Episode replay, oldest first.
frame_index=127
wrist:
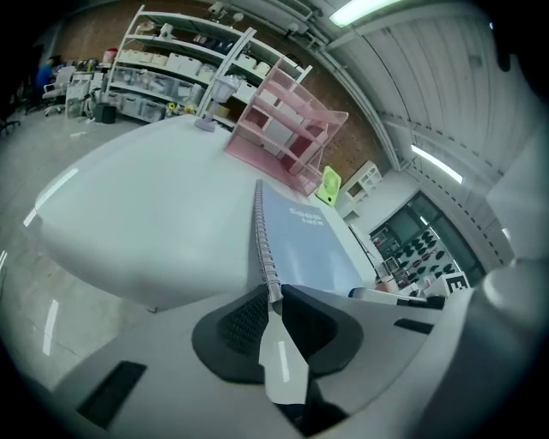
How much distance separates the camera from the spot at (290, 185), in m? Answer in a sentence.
As far as I can tell, the spot at (290, 185) is 0.413 meters from the camera.
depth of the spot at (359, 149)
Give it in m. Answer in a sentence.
Measured from the camera, the spot at (359, 149) is 2.726 meters away.
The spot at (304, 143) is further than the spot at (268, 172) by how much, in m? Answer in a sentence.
From the viewpoint, the spot at (304, 143) is farther than the spot at (268, 172) by approximately 0.102 meters.
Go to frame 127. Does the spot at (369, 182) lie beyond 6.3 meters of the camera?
no
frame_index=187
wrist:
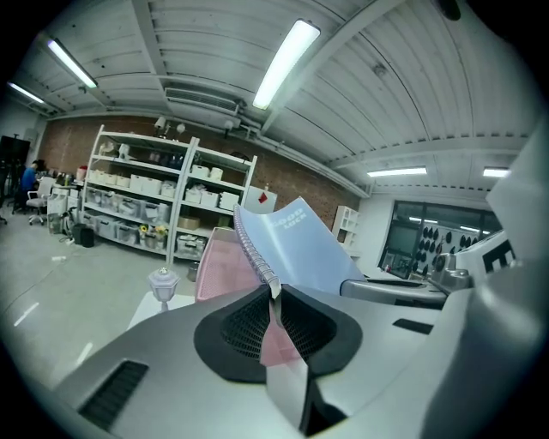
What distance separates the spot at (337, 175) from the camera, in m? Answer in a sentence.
The spot at (337, 175) appears at a camera distance of 2.912 meters.
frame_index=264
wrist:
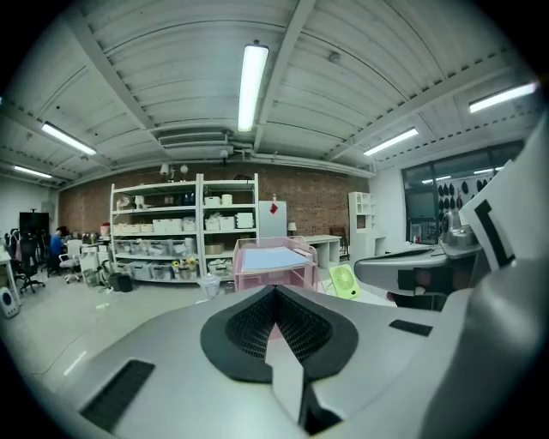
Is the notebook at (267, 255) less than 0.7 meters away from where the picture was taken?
yes
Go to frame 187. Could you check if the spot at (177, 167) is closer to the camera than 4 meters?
yes
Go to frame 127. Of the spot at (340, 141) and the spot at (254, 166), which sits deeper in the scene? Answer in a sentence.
Between the spot at (340, 141) and the spot at (254, 166), the object deeper in the scene is the spot at (340, 141).
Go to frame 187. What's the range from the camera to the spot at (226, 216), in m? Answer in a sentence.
The spot at (226, 216) is at a depth of 2.237 meters.
